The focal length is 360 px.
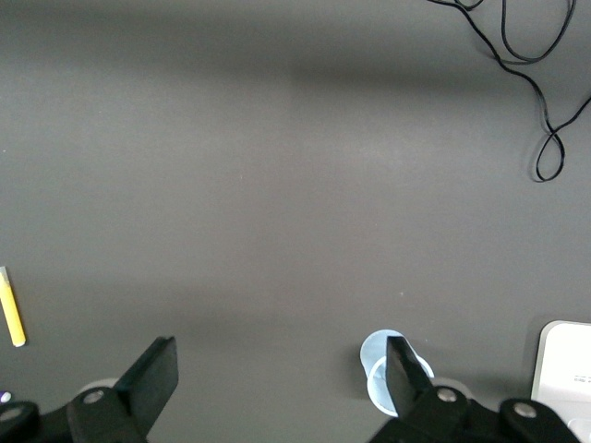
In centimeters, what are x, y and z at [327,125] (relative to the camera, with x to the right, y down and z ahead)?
(4.4, -14.6, 53.9)

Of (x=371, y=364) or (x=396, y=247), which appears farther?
(x=396, y=247)

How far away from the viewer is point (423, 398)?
0.106m

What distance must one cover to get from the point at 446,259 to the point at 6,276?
0.701m

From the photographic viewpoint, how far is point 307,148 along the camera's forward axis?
0.543 metres

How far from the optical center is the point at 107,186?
1.821 feet

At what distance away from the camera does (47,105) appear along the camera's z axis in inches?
21.47

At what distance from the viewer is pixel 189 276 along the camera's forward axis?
565 millimetres

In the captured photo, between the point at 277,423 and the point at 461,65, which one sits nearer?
the point at 461,65

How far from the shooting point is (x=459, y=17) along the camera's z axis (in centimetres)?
52.1

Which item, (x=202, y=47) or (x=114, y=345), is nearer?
(x=202, y=47)

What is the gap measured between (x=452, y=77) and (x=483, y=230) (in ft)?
0.776

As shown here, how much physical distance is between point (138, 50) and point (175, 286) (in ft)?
1.203

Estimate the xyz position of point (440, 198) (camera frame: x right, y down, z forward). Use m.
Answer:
(0.217, -0.037, 0.545)

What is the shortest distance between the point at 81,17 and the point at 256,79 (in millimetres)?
279

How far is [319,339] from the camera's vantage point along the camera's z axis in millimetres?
570

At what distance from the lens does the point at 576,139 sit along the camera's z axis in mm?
532
